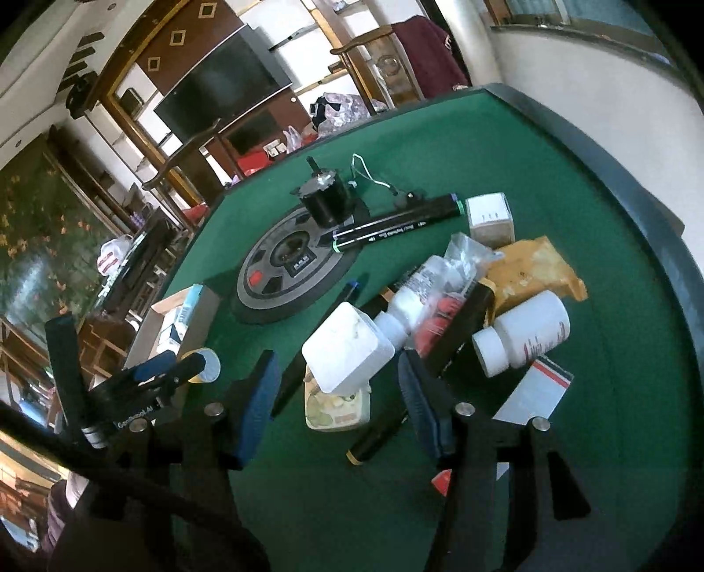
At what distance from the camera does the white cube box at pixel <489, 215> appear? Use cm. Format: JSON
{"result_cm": 16.9}
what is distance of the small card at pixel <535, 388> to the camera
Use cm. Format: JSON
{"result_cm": 10.9}
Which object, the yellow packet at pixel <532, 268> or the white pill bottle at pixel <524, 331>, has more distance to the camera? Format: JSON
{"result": "yellow packet"}
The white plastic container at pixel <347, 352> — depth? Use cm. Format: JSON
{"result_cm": 16.7}
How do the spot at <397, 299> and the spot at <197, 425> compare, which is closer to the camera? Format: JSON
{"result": "spot at <197, 425>"}
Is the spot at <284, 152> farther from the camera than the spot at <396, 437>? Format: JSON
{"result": true}
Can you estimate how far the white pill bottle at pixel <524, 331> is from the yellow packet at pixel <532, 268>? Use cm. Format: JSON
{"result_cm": 5.1}
